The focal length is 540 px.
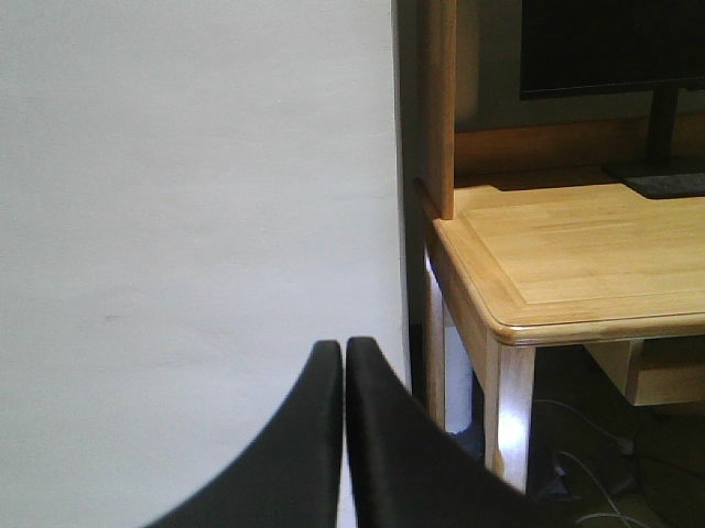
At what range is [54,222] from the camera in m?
0.784

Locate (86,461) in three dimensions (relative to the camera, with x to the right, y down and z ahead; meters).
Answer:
(-0.442, 0.384, 0.954)

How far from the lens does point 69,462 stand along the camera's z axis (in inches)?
37.55

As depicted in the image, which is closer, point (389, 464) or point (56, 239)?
point (389, 464)

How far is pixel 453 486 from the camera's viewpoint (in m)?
0.066

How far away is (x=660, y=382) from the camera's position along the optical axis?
0.561m

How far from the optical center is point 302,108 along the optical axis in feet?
2.397

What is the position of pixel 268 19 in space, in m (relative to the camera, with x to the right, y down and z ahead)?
(-0.093, -0.278, 0.690)

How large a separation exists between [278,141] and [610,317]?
0.458 metres

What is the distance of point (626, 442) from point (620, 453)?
0.136 ft

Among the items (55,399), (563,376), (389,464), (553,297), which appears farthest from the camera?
(563,376)

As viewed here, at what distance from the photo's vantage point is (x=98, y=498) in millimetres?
988

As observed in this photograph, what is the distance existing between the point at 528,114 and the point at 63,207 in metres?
0.788

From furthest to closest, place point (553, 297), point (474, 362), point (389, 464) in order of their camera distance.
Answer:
point (474, 362), point (553, 297), point (389, 464)

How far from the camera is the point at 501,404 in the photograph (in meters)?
0.579

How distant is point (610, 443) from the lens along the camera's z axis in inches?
52.44

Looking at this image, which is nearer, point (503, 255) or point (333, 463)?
point (333, 463)

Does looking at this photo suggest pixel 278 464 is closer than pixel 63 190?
Yes

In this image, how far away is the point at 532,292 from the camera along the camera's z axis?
1.909ft

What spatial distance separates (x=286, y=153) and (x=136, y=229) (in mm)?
247

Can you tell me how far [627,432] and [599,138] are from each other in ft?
2.622

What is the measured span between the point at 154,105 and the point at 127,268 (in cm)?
24.9

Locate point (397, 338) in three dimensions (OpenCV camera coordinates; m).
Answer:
(0.087, 0.156, 0.868)
